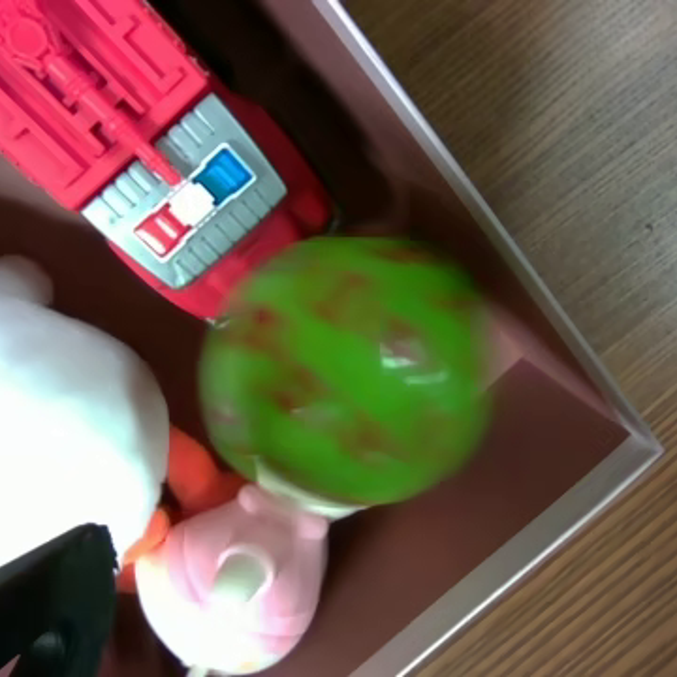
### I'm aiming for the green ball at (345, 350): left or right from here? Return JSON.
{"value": "left"}

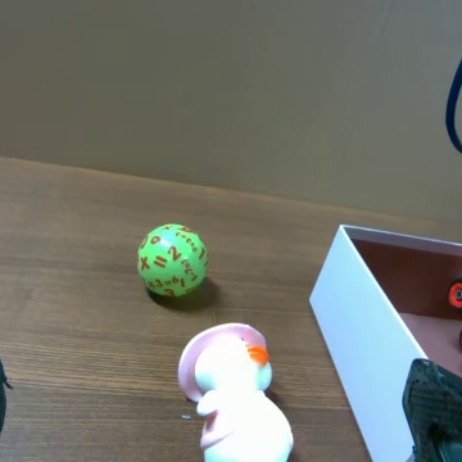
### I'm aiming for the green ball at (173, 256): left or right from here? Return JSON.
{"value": "left"}

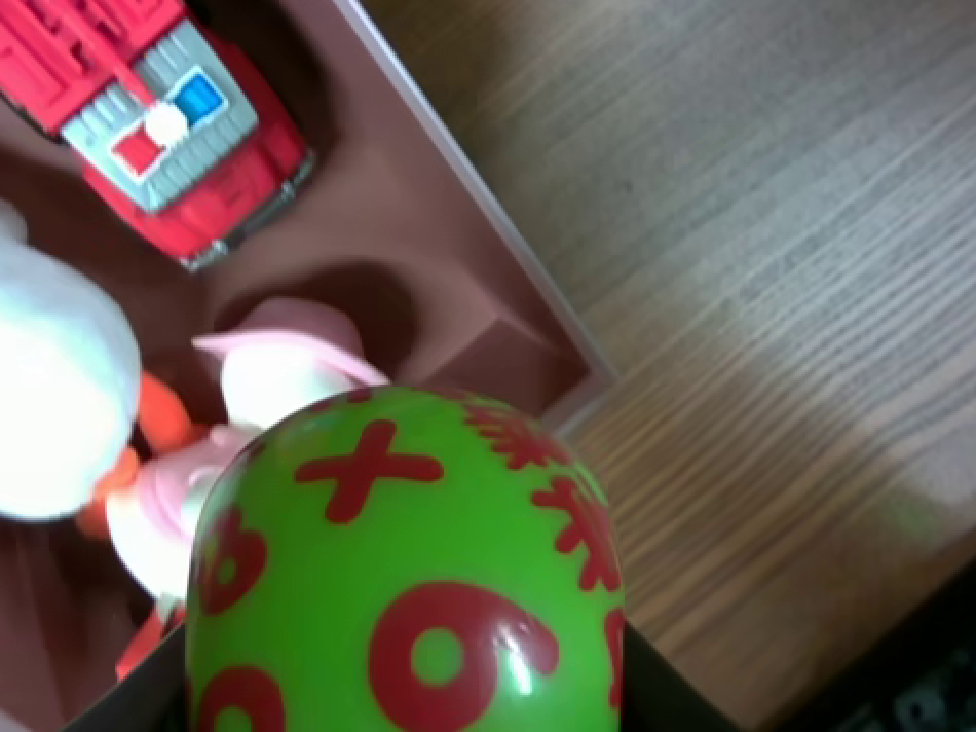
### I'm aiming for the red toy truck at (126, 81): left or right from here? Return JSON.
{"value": "left"}

